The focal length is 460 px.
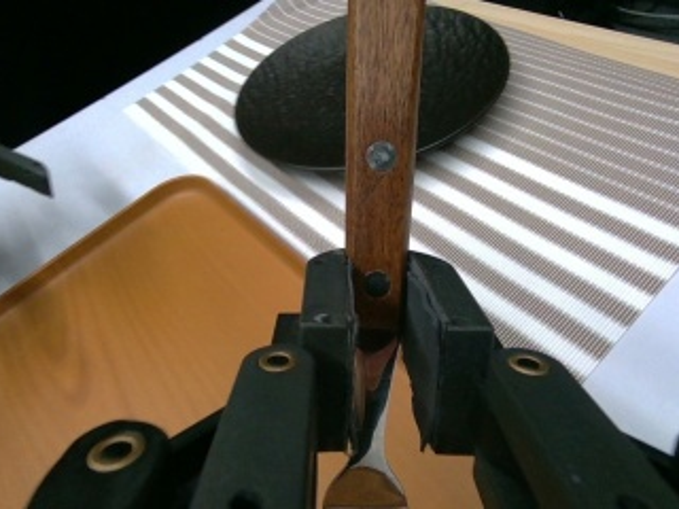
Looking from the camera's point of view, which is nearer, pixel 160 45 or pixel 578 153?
pixel 578 153

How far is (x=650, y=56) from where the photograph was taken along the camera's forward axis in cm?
33.4

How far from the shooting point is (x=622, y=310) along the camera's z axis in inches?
8.78

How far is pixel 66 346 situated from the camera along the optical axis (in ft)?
0.919

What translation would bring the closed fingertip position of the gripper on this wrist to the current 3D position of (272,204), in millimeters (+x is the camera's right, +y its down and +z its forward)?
(-53, -41, 209)

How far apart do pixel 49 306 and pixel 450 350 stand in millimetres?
316

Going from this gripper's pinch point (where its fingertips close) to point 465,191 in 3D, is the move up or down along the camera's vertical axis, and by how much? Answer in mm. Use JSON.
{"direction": "up", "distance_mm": 46}

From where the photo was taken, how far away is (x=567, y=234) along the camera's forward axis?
256mm

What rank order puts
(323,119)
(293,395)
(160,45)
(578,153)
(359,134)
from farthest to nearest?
(160,45)
(323,119)
(578,153)
(359,134)
(293,395)

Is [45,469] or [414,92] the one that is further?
[45,469]

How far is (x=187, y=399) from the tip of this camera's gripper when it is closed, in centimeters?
16.9

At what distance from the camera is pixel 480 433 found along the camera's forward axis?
73mm

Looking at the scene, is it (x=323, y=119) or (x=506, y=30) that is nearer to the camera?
(x=323, y=119)

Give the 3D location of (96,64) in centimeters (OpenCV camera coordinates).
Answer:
(-31.5, -24.6, 58.8)

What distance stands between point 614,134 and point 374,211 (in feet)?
0.905

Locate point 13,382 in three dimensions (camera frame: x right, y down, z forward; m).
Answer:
(-0.196, 0.077, 0.272)

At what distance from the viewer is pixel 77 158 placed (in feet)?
1.373

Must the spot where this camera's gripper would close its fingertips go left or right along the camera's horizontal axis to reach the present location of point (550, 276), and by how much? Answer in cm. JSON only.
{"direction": "right", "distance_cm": 10.3}

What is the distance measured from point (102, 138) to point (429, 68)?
0.303m

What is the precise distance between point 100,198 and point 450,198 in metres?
0.277

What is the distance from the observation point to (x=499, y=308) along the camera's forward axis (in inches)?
9.35

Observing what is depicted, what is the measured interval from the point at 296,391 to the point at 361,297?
0.033 meters

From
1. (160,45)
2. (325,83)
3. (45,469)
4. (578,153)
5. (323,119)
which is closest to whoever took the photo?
(45,469)

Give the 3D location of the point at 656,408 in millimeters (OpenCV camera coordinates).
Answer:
(133, 65, 195)

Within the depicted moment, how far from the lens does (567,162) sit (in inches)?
11.33

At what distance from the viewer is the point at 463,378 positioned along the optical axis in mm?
72

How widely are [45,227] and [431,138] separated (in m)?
0.308
